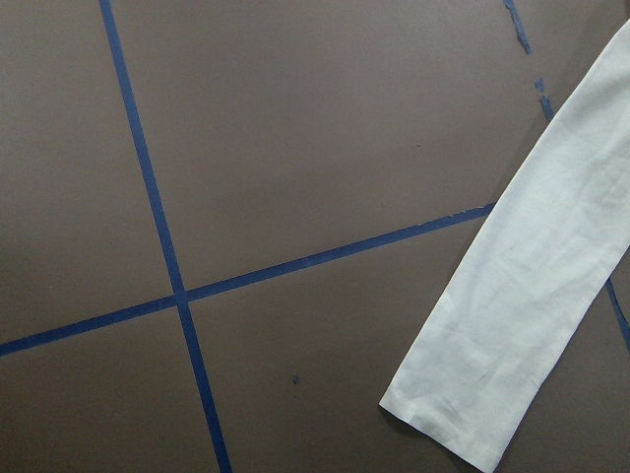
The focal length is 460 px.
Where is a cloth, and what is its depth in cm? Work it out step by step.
Pixel: (530, 275)
Edge pixels: (494, 209), (606, 277)
Apparent size = sqrt((606 - 494)^2 + (277 - 209)^2) = 131 px
Real size: about 13.0 cm
Distance = focal length * real size / apparent size = 460 * 13.0 / 131 = 45.6 cm
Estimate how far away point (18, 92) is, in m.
0.42
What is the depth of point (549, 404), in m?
0.43
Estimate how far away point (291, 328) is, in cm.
41.5
